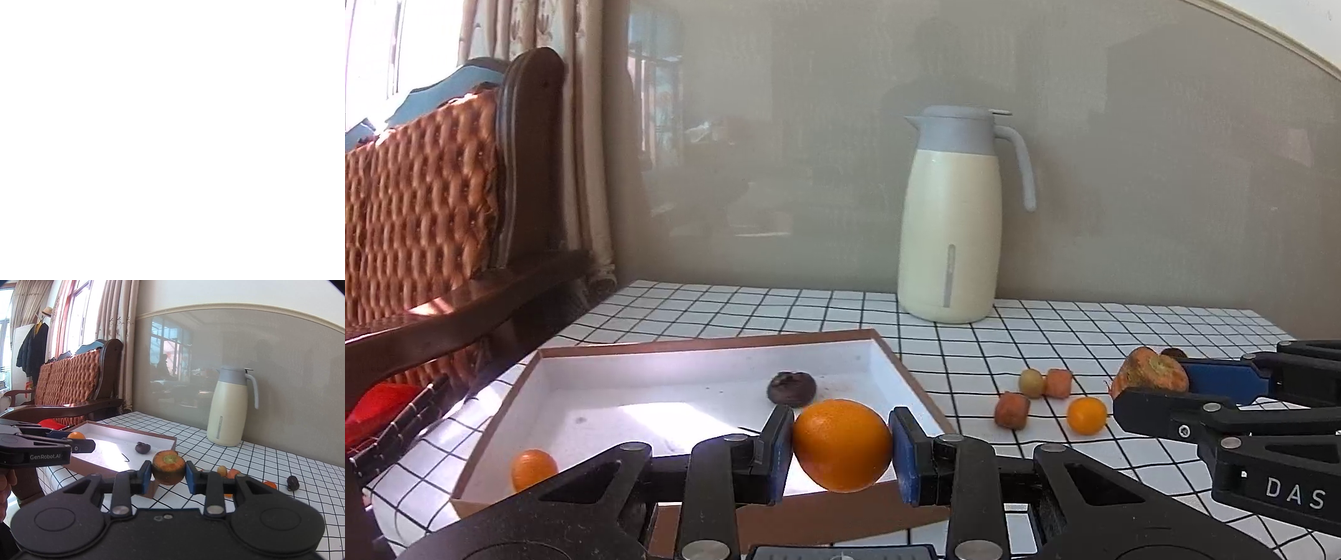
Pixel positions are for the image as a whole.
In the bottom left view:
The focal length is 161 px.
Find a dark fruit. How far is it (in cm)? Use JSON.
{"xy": [293, 483], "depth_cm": 28.1}
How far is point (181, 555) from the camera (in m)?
0.036
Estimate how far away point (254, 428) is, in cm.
57.4
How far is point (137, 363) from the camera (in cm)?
83.2
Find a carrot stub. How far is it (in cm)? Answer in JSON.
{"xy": [168, 466], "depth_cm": 12.9}
